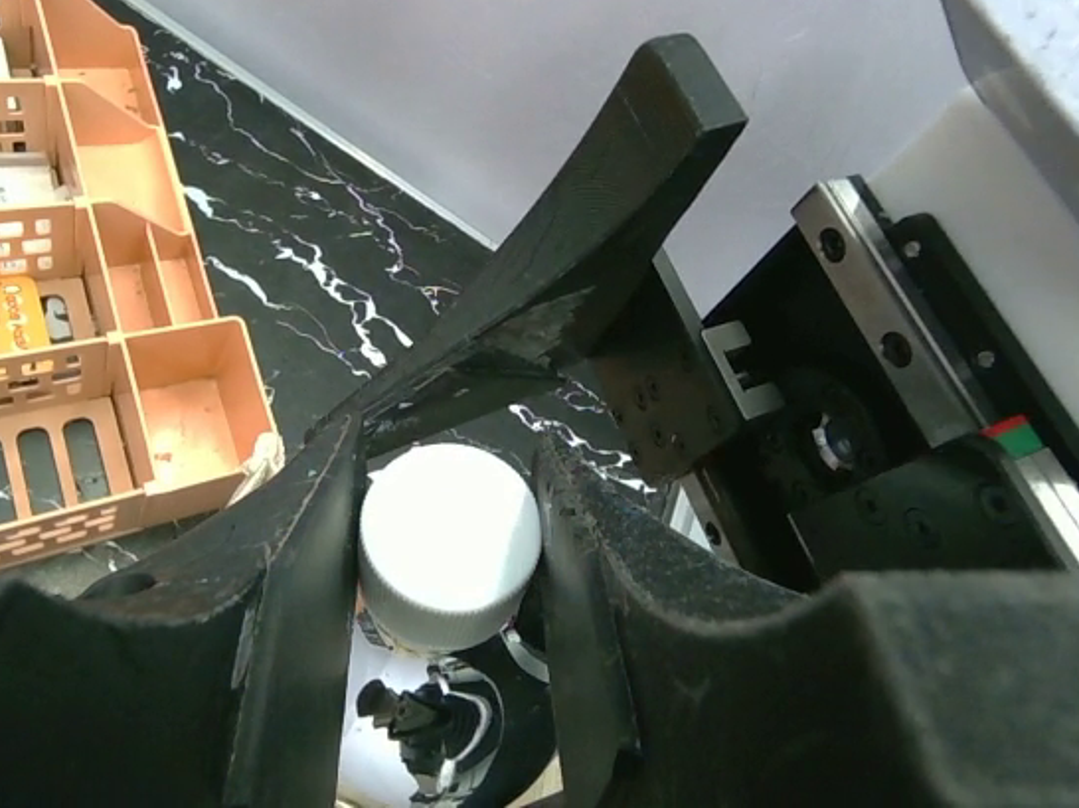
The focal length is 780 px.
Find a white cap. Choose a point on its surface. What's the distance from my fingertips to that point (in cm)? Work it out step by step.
Where the fingertips would meet: at (448, 438), depth ≈ 14.9 cm
White cap: at (447, 530), depth ≈ 12.3 cm
Ahead = object depth - fingertip depth = 12.3 - 14.9 = -2.6 cm
Right of the fingertips ≈ 0.0 cm
Down from the fingertips ≈ 1.1 cm
Distance = √(ahead² + right² + down²) = √((-2.6)² + 0.0² + 1.1²) = 2.8 cm
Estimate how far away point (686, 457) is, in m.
0.178
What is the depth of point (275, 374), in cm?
51.1
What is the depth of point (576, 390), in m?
0.610
